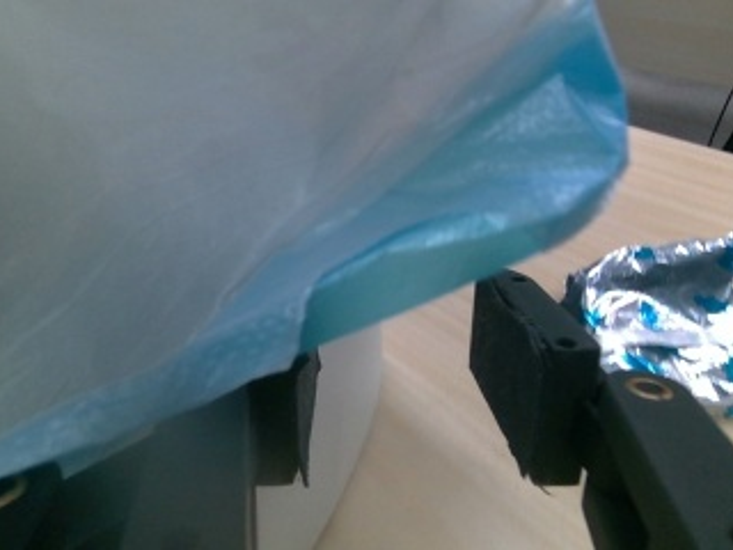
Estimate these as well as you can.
Please report the distance between the lens and the crumpled silver-and-blue foil wrapper at column 718, row 310. Round it.
In this image, the depth of the crumpled silver-and-blue foil wrapper at column 718, row 310 is roughly 25cm.
What's farther from the viewpoint: the surface at column 690, row 63 or the surface at column 688, row 234?
Of the two, the surface at column 690, row 63 and the surface at column 688, row 234, the farther is the surface at column 690, row 63.
For this image, is the surface at column 46, row 285 less than 20cm away from the camera? Yes or no?
Yes.
